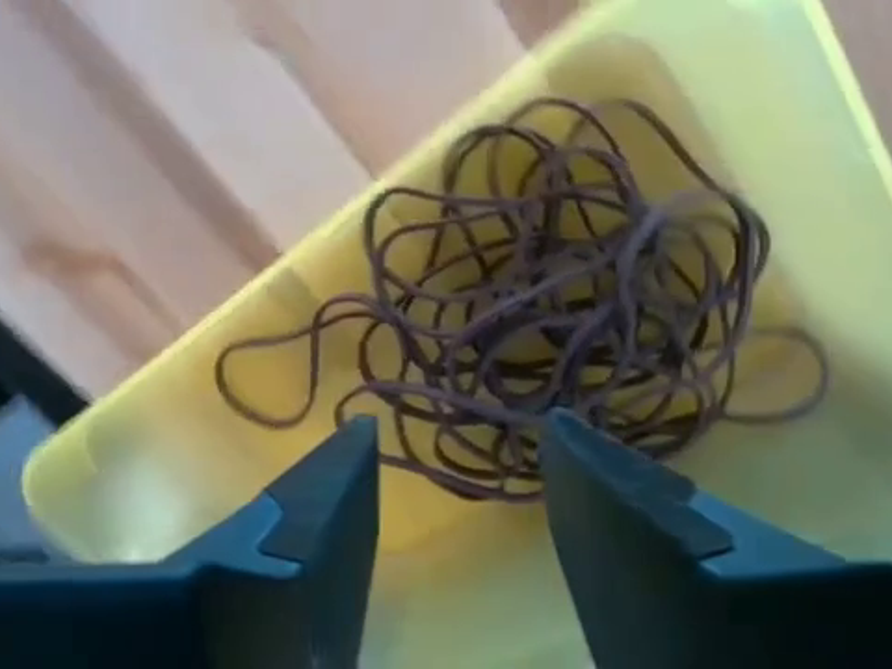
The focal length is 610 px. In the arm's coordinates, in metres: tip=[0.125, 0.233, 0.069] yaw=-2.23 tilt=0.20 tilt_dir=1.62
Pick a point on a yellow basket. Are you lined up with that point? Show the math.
Yellow basket: at (846, 244)
Spot straight below the gripper: (487, 289)
Error right in the image ≈ 0.087 m
Error up in the image ≈ 0.020 m
Image right, in the arm's axes = (cos(yaw), sin(yaw)) = (cos(-2.23), sin(-2.23)) = (-0.612, -0.790)
Image up, in the arm's axes = (-sin(yaw), cos(yaw)) = (0.790, -0.612)
Move = error right × image right + error up × image up = 0.087 × (-0.612, -0.790) + 0.020 × (0.790, -0.612) = (-0.037, -0.081) m
Goal = tip + move = (0.125, 0.233) + (-0.037, -0.081) = (0.088, 0.152) m
Distance to move = √((-0.037)² + (-0.081)²) = 0.089 m
Lined up (within 0.02 m)? 0.089 ≥ 0.02, so no
